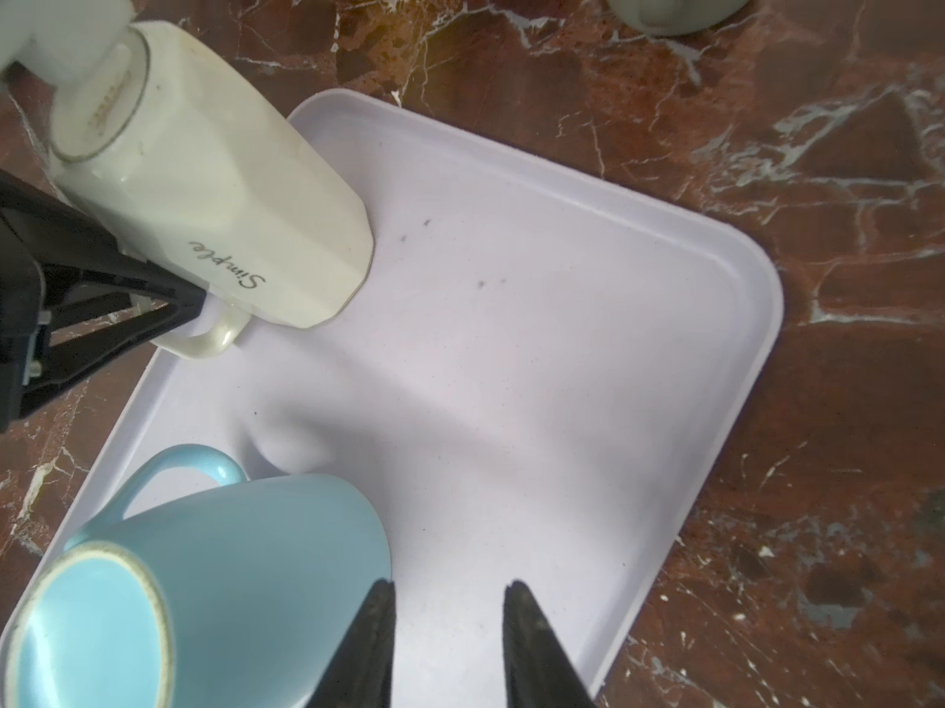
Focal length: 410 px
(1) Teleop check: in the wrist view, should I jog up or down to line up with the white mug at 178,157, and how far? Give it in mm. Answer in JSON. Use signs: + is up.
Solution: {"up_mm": 84}
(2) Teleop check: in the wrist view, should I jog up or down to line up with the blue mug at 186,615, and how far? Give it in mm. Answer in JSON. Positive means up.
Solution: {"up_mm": -13}
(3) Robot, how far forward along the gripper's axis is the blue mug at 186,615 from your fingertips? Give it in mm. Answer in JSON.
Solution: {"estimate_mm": 6}
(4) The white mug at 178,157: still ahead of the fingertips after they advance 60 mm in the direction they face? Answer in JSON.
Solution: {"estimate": true}
